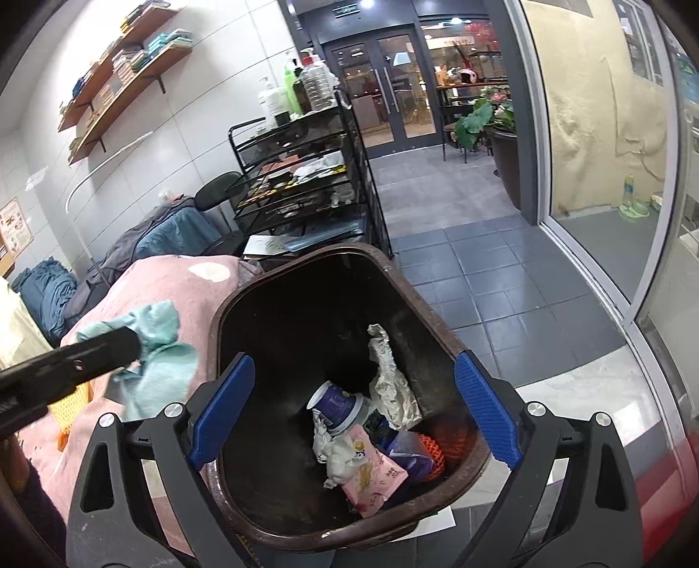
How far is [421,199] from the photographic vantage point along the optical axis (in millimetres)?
2181

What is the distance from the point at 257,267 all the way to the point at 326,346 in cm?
22.2

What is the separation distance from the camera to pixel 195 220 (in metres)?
1.113

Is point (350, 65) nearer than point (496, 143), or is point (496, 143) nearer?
point (496, 143)

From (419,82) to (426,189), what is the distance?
2292 millimetres

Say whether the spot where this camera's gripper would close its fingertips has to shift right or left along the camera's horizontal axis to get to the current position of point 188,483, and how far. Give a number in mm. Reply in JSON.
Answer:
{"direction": "left", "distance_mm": 39}

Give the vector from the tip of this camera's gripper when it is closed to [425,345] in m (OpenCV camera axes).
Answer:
(0.061, 0.019, 0.098)

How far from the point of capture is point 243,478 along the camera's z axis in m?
0.165

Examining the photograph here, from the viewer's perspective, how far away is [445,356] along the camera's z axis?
0.608ft

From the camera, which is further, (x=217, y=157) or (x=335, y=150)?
(x=217, y=157)

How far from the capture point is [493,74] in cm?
268.2

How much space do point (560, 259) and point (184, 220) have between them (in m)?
1.792

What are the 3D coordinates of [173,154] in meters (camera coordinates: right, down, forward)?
(-0.997, -0.704, 1.108)

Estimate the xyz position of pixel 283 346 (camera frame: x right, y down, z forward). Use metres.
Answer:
(-0.101, 0.091, 0.366)

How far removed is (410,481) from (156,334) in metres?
0.373

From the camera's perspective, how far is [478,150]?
2999 mm

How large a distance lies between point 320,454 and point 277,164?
0.660m

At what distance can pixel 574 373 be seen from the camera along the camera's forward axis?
620 millimetres

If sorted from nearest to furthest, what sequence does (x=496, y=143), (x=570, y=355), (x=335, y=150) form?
(x=335, y=150) → (x=570, y=355) → (x=496, y=143)

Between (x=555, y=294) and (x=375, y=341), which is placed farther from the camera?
(x=555, y=294)

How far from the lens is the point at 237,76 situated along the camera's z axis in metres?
0.881

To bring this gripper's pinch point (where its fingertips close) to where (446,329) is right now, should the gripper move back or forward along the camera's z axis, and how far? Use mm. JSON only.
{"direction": "forward", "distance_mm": 63}

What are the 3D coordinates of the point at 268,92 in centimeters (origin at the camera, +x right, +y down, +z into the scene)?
(-28.3, -62.6, 69.2)

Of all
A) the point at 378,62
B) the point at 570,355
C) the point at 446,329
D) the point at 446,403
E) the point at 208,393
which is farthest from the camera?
the point at 378,62

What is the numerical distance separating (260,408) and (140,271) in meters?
0.306

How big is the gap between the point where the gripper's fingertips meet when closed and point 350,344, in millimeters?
289

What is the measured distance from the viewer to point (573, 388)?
1.914 feet
